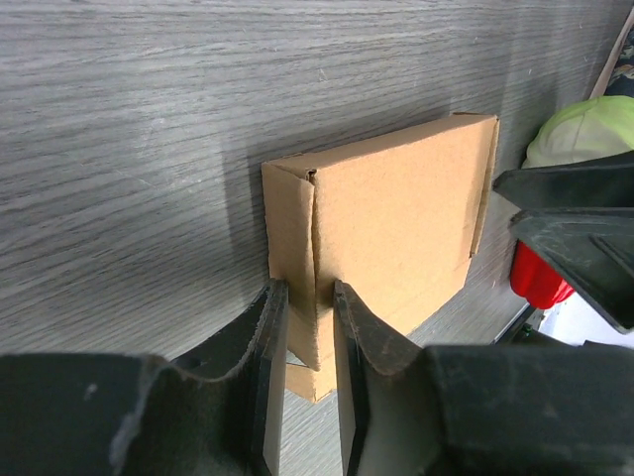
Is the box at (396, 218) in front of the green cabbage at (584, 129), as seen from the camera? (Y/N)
Y.
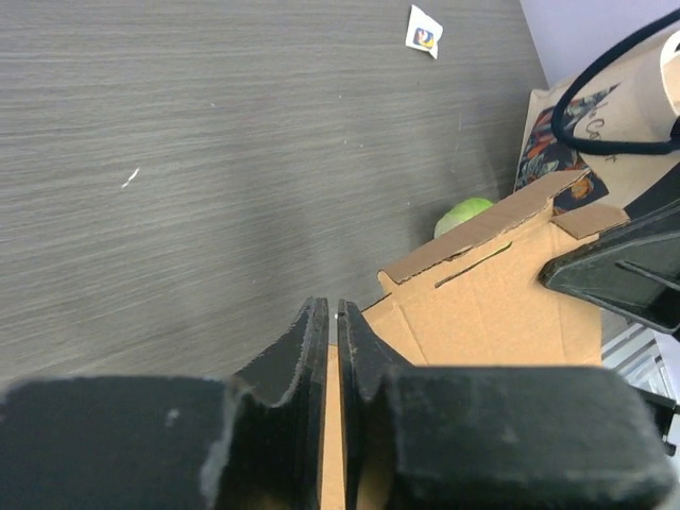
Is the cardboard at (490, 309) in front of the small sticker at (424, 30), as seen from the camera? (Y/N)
Y.
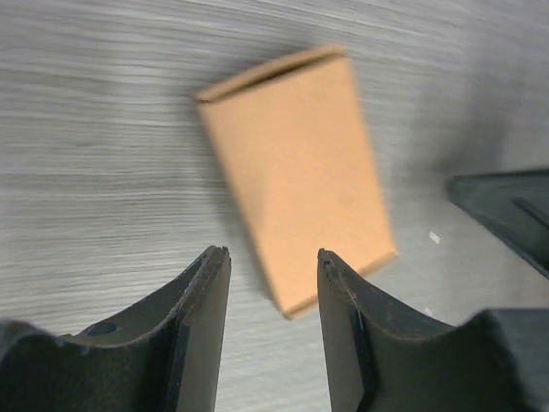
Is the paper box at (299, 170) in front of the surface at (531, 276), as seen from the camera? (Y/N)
Y.
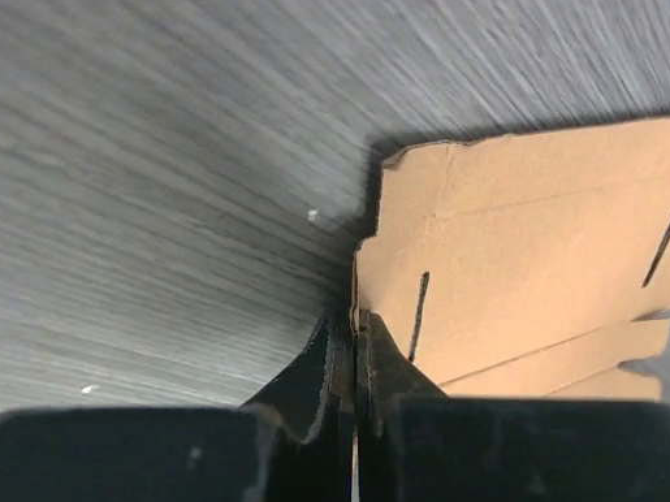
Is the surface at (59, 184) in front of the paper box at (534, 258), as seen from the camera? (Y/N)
Y.
